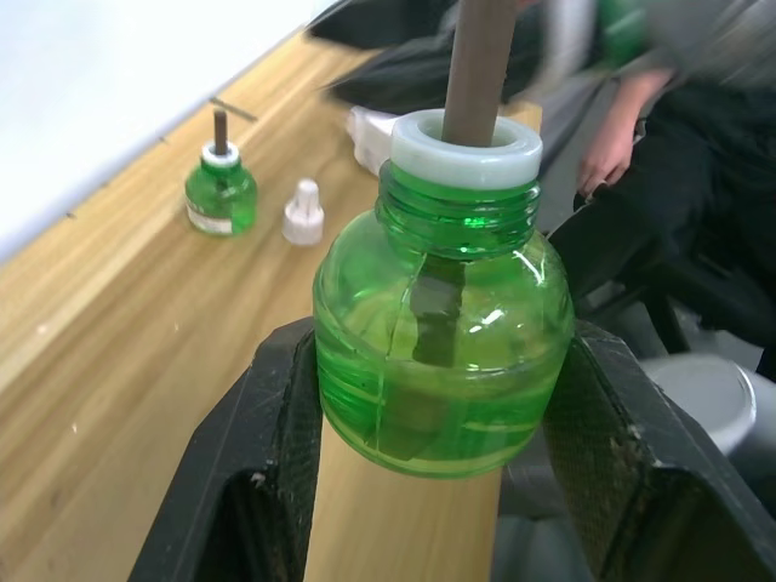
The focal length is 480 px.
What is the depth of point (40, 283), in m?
0.260
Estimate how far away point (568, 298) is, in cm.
7.8
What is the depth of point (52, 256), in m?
0.273
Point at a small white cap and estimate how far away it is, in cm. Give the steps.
Pixel: (302, 207)
Edges: (303, 178), (303, 245)
Span in pixels = 245 - 178 = 67 px
Real span ≈ 4.3 cm
Distance = focal length · real span / span in pixels = 480 · 4.3 / 67 = 30.8 cm
